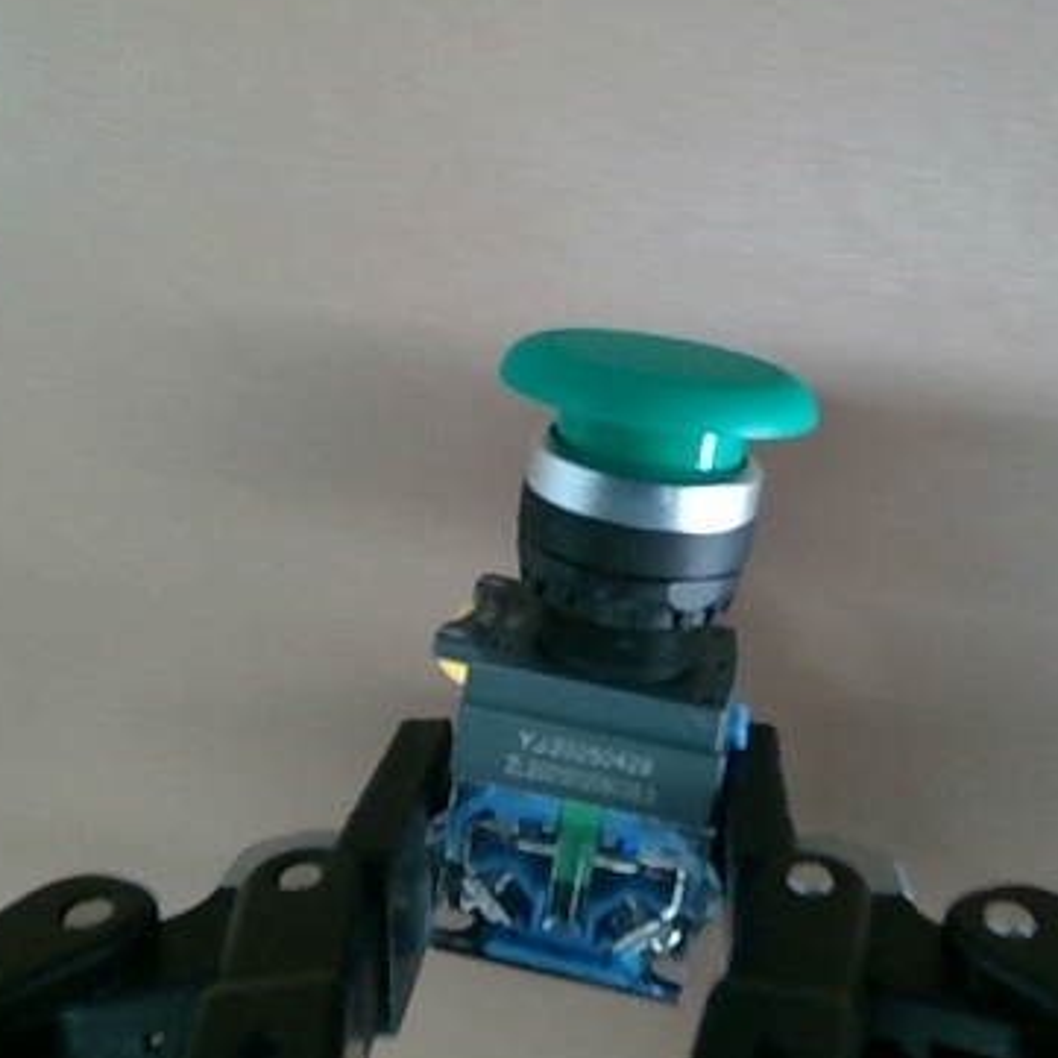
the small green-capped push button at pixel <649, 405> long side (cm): 3.7
